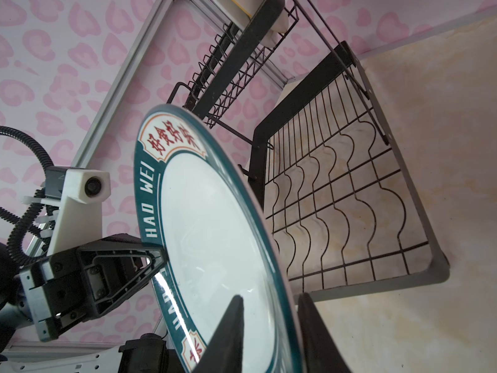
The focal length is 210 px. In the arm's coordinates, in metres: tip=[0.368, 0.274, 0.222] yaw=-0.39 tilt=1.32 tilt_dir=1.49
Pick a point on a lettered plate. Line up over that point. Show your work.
Lettered plate: at (198, 210)
Going straight down, the gripper lands at: (431, 342)
Gap right in the picture ≈ -0.058 m
Gap up in the picture ≈ 0.071 m
Picture right, in the arm's axes = (cos(yaw), sin(yaw)) = (cos(-0.39), sin(-0.39)) = (0.925, -0.380)
Picture up, in the arm's axes = (-sin(yaw), cos(yaw)) = (0.380, 0.925)
Move = gap right * picture right + gap up * picture up = -0.058 * (0.925, -0.380) + 0.071 * (0.380, 0.925) = (-0.027, 0.088) m
New position = tip + move = (0.368, 0.274) + (-0.027, 0.088) = (0.341, 0.362) m
Length of the move = sqrt((-0.027)^2 + 0.088^2) = 0.092 m
Lined up to begin with (within 0.02 m)? 0.092 >= 0.02, so no
